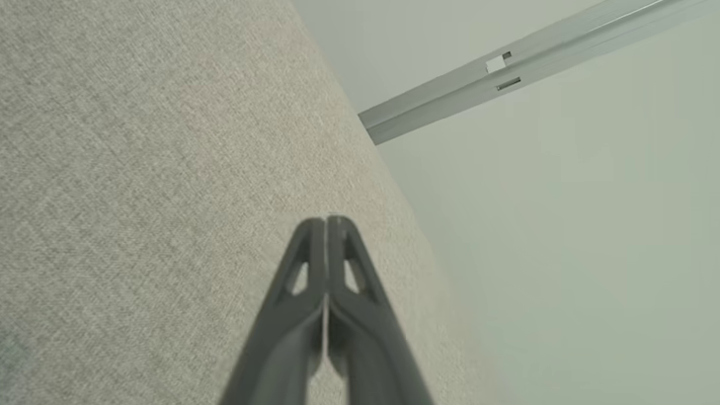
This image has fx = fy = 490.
1. Checking: how far is the spot at x=269, y=135 from my camera right now? Use cm. Round it.
About 27 cm.
2. The spot at x=238, y=321 and the spot at x=303, y=174: which one is nearer to the camera?
It looks like the spot at x=238, y=321 is nearer.
3. the spot at x=592, y=376 further from lens than the spot at x=78, y=184
Yep.
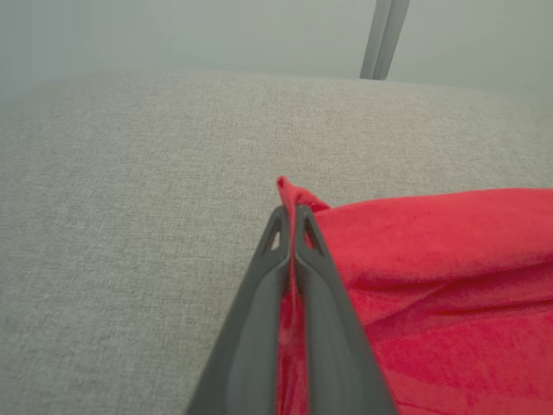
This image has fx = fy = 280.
4. Checking: how far is the spot at x=188, y=354 from my camera right now? Use cm. Round it.
About 13 cm.
5. The spot at x=113, y=226 and the spot at x=144, y=306: which one is nearer to the camera?
It looks like the spot at x=144, y=306 is nearer.
6. the spot at x=160, y=336 further from lens than the spot at x=515, y=122
Nope.
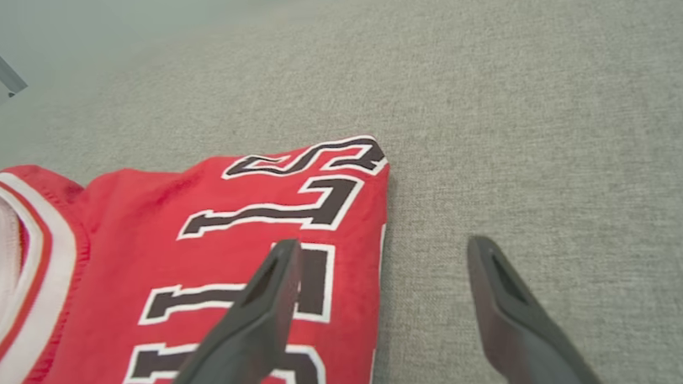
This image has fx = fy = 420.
7. Checking: how far is the spot at x=398, y=114 from my camera right now? Use cm. Round it.
About 21 cm.
8. The spot at x=476, y=147 and the spot at x=220, y=102: which one is nearer to the camera?
It looks like the spot at x=476, y=147 is nearer.
9. the spot at x=92, y=70 further from lens than the spot at x=309, y=367
Yep.
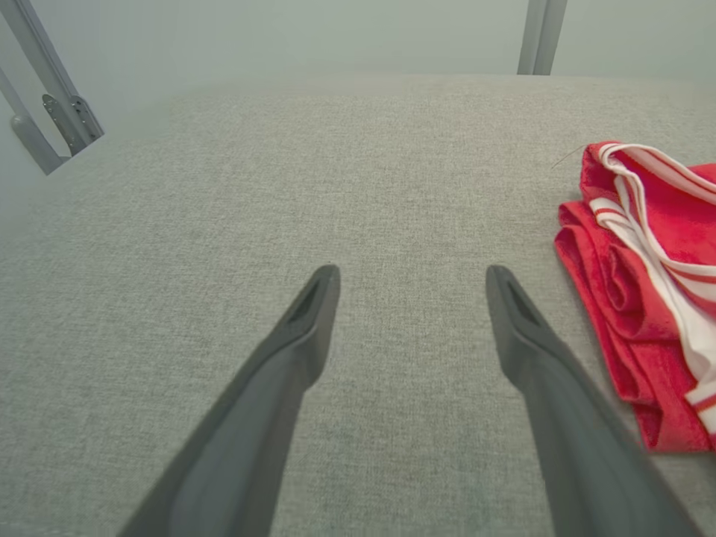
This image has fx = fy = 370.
10. Checking: how far is the spot at x=698, y=206 from my camera right now? Use cm. Round it.
About 17 cm.
11. The spot at x=520, y=70 and the spot at x=185, y=160: which one is nearer to the camera?
It looks like the spot at x=185, y=160 is nearer.
12. the spot at x=111, y=514 further from lens than the spot at x=271, y=380
Yep.
